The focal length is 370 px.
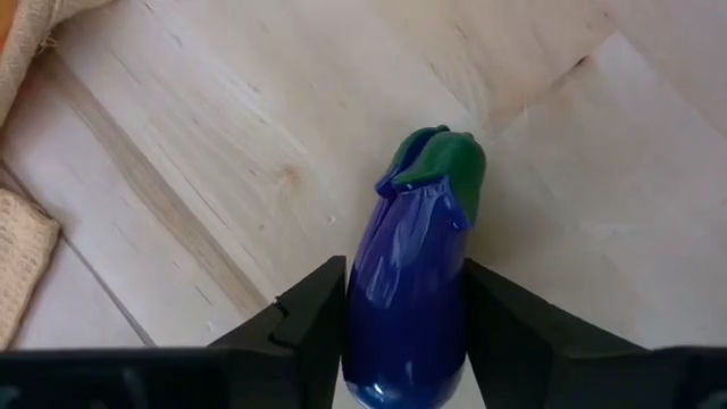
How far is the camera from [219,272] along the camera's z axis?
12.0 centimetres

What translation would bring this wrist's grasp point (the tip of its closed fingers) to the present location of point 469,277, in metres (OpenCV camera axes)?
(0.015, -0.002, -0.020)

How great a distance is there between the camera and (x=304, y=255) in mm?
115

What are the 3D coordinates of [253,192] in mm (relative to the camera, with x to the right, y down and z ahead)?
(-36, -5, 116)

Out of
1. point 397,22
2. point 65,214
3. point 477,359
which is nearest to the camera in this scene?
point 477,359

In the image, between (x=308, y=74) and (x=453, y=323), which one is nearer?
(x=453, y=323)

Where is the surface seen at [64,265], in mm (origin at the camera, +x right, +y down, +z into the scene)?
(-108, 20, 129)

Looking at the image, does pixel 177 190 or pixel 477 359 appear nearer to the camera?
pixel 477 359

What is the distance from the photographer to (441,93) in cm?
10.5

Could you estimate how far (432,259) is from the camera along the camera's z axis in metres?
0.084

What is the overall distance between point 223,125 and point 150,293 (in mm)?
63

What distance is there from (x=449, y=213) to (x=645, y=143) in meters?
0.060

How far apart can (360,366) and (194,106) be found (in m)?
0.094

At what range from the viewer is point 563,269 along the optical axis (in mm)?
103

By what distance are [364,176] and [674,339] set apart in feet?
0.317

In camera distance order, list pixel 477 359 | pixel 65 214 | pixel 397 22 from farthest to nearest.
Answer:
pixel 65 214
pixel 397 22
pixel 477 359

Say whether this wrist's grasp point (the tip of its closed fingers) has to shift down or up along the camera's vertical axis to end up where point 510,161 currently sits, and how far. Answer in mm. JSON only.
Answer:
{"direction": "up", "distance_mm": 32}

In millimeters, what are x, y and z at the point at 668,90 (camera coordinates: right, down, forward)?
(79, -31, 96)

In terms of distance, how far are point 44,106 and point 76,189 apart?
3.1 cm

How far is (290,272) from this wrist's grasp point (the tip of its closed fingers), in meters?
0.035

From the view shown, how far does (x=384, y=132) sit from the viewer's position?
0.108 meters

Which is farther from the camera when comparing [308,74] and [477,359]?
[308,74]

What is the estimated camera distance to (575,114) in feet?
0.327

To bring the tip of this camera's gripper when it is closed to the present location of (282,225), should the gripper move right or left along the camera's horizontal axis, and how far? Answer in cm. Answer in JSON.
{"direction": "left", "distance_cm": 3.7}

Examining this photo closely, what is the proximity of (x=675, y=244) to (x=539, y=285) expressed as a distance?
0.120 ft

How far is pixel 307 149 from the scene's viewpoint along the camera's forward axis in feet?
0.369

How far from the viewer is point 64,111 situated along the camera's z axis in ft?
0.411
